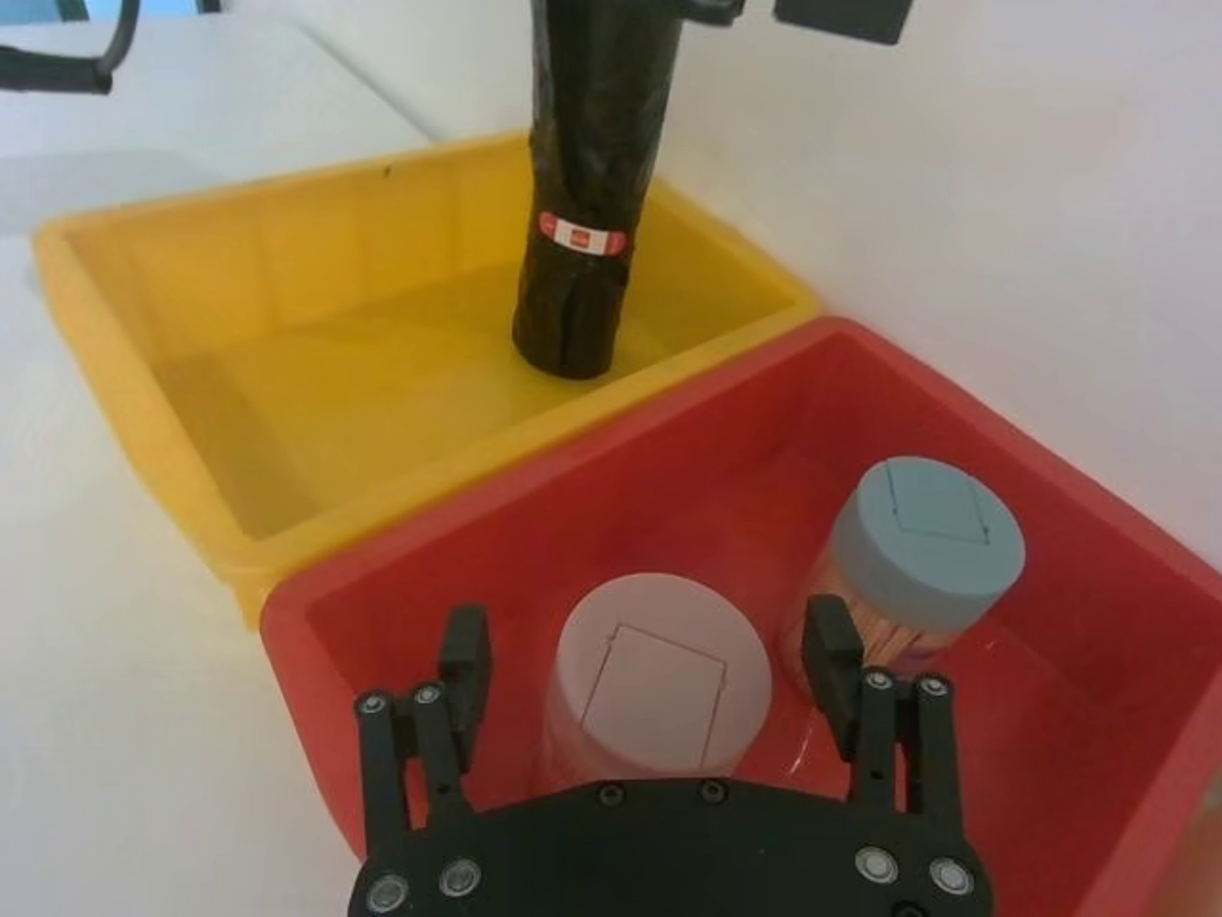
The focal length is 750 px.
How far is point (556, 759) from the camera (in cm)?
17.0
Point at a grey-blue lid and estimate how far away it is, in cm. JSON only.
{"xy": [925, 537], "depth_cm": 19.7}
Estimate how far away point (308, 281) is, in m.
0.321
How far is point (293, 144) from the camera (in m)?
0.458
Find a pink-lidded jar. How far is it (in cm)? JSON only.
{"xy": [659, 677], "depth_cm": 16.0}
